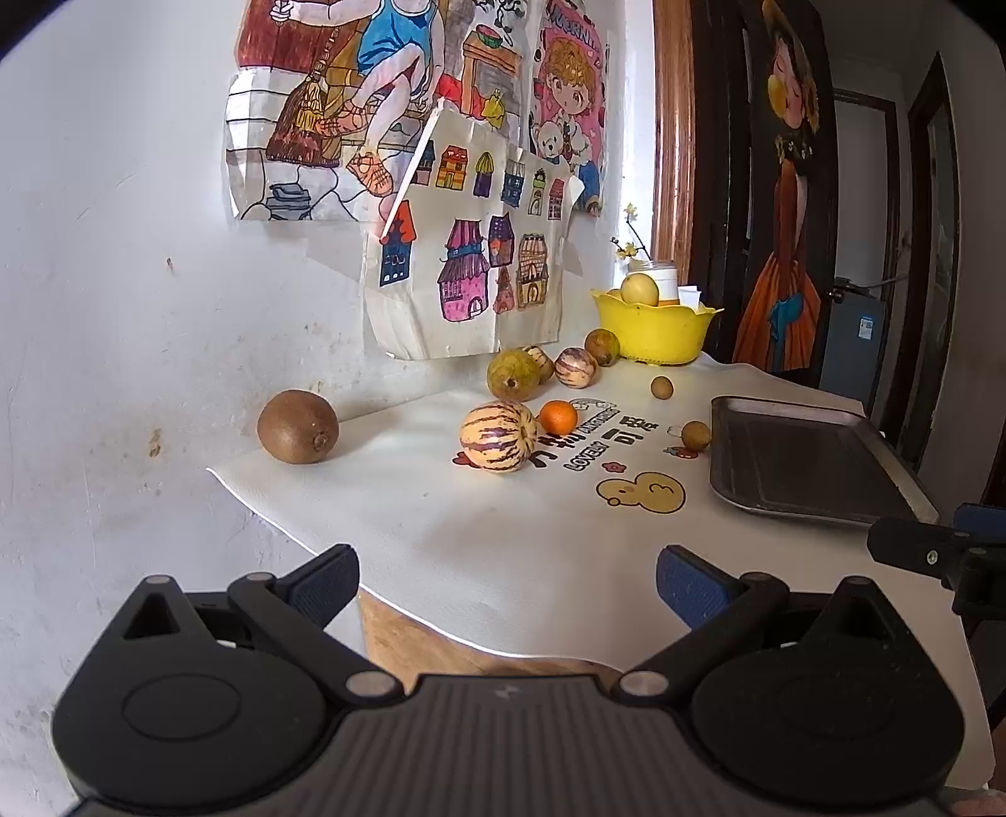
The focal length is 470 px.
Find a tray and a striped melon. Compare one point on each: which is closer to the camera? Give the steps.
Tray: at (794, 460), depth ≈ 36.7 cm
Striped melon: at (497, 432), depth ≈ 30.4 cm
Compare the depths: 30.4 < 36.7
Answer: striped melon
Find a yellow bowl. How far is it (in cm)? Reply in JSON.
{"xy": [668, 333], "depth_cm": 64.7}
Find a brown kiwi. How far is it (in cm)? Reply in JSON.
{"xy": [298, 423], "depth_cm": 28.8}
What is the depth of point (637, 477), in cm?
33.4
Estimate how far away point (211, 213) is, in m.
0.24
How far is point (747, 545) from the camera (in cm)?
24.9
